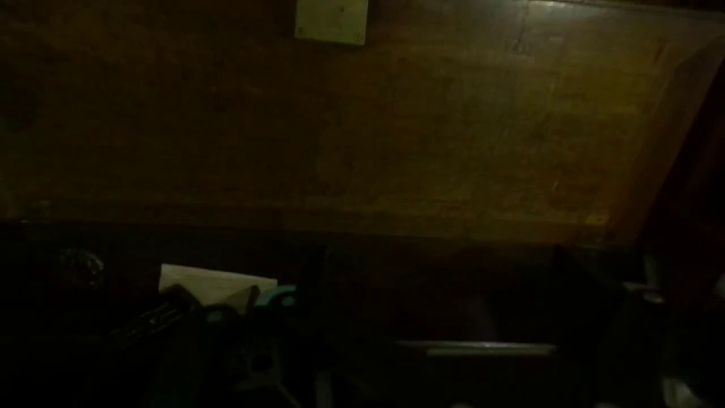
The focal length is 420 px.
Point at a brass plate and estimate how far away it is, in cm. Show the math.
Position in the image: (331, 21)
Edges: (295, 19), (366, 23)
Apparent size = √((366 - 295)² + (23 - 19)²) = 71 px
Real size ≈ 8.0 cm
Distance = focal length × real size / apparent size = 420 × 8.0 / 71 = 47.3 cm
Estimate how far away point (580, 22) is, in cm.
49.1
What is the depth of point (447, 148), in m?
0.55
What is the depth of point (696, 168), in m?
0.58
